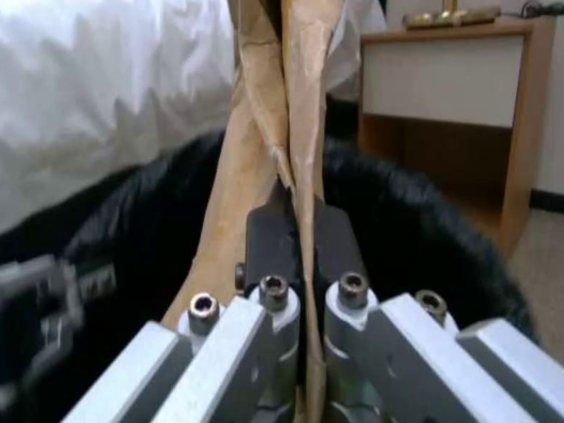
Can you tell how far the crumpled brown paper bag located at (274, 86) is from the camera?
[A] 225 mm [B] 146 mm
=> [B] 146 mm
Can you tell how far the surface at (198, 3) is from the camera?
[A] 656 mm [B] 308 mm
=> [A] 656 mm
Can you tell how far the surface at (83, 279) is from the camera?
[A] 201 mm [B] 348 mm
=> [A] 201 mm
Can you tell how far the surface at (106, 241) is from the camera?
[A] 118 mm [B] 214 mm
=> [B] 214 mm
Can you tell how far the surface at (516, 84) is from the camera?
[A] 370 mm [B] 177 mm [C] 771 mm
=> [C] 771 mm
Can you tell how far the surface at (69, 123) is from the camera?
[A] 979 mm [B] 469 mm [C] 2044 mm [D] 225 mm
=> [B] 469 mm
